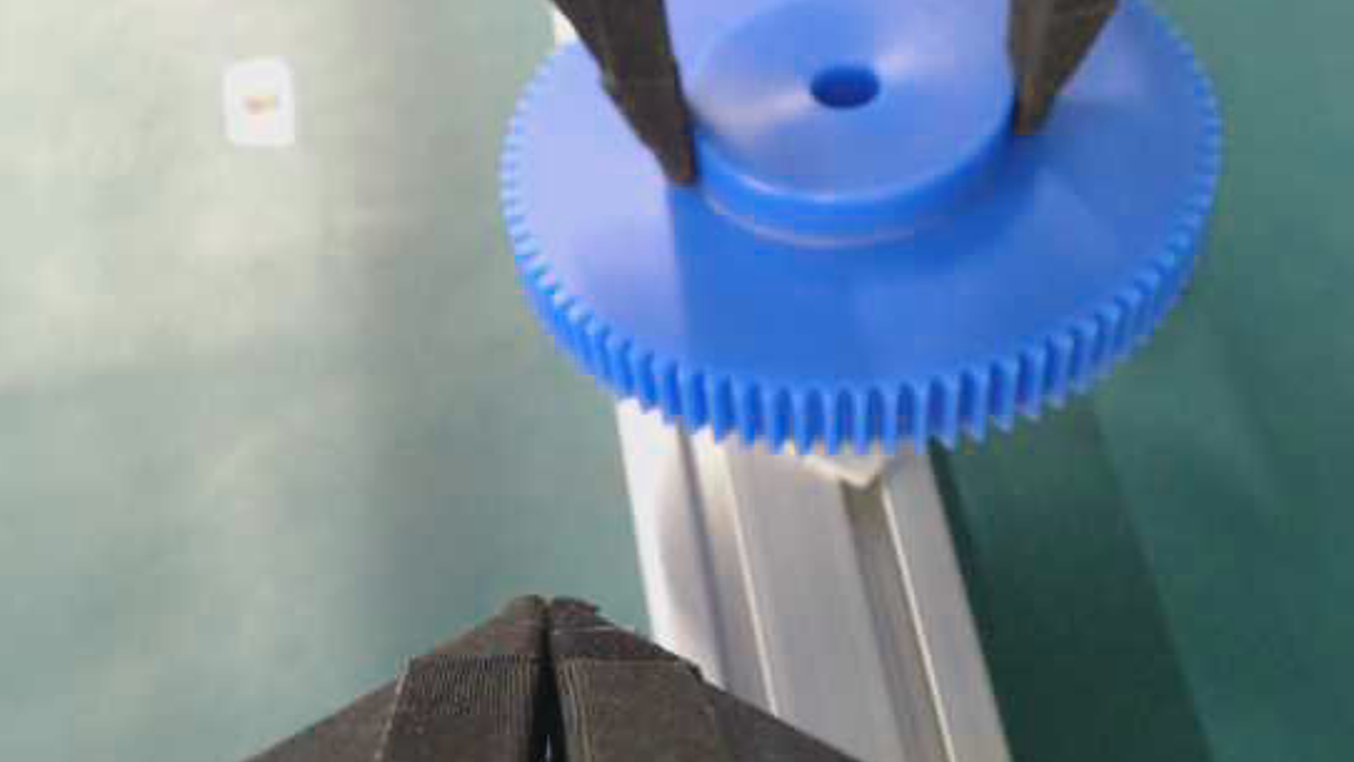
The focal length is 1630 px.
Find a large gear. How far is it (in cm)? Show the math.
Pixel: (890, 273)
Opposite edges: (505, 213), (1207, 213)
Span in the image = 1207 - 505 = 702 px
True span ~ 10.3 cm
Depth = focal length * true span / span in the image = 1630 * 10.3 / 702 = 23.9 cm
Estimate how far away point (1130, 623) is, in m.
0.32
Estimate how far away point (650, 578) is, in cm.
32.2
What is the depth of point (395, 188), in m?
0.40
